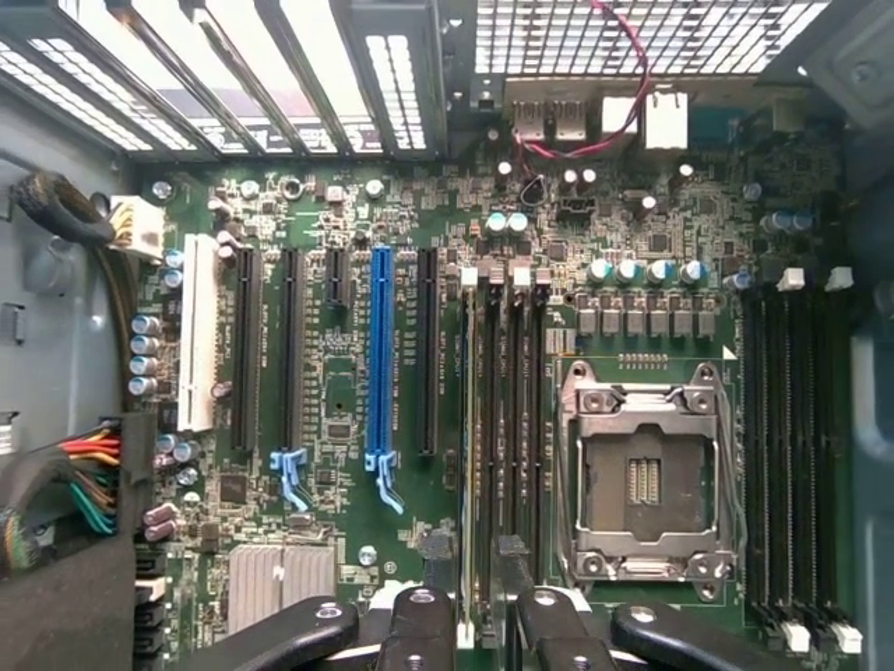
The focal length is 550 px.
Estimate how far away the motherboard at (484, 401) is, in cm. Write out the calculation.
Physical span ≈ 31.7 cm
Edge pixels: (143, 404), (845, 398)
Span in pixels = √((845 − 143)² + (404 − 398)²) = 702 px
Depth = focal length × physical span ÷ span in pixels = 550 × 31.7 ÷ 702 = 24.8 cm
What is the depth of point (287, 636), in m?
0.091
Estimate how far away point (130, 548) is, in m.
0.222
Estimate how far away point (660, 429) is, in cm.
24.0
